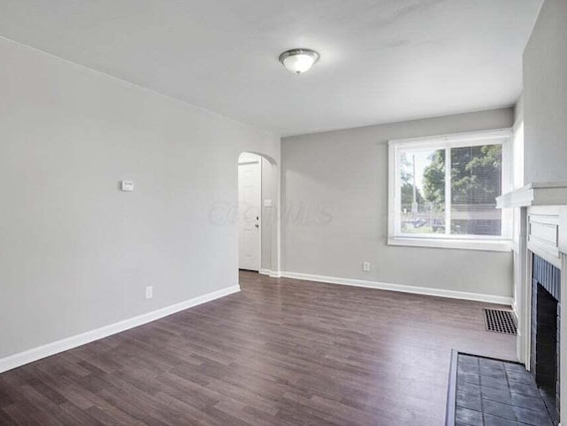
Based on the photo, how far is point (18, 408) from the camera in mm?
2021

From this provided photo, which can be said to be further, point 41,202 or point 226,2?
point 41,202

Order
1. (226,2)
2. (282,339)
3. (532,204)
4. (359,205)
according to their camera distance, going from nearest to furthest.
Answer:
(532,204) < (226,2) < (282,339) < (359,205)

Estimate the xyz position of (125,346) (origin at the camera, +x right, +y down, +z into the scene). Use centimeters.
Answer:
(-143, 121, 295)

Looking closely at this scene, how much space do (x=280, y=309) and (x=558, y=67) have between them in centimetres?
333

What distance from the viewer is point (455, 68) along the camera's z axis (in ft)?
10.3

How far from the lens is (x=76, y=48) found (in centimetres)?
265

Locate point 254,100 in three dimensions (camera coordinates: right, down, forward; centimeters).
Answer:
(-35, -135, 397)

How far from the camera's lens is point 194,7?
6.99 feet

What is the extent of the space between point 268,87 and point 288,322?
2.54 m

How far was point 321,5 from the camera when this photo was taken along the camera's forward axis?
2139 millimetres

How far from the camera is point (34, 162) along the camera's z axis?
2.64 meters

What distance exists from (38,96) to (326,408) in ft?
10.5

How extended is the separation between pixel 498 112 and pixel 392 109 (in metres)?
1.36

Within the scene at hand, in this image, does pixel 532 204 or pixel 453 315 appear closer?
pixel 532 204

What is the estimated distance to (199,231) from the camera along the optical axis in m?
4.29

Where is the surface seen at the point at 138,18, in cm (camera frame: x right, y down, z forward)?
(-100, -133, 224)

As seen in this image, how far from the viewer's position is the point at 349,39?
2562 millimetres

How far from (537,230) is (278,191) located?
415 cm

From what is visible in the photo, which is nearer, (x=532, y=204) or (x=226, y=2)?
(x=532, y=204)

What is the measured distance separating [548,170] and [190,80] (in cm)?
303

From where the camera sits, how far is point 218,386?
233cm

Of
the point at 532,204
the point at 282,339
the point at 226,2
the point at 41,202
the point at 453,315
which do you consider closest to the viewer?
the point at 532,204
